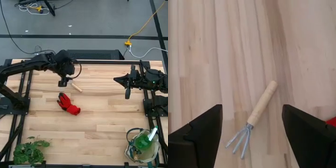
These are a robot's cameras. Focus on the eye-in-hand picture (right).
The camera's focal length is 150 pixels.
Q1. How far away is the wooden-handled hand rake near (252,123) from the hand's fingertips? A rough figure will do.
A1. 17 cm

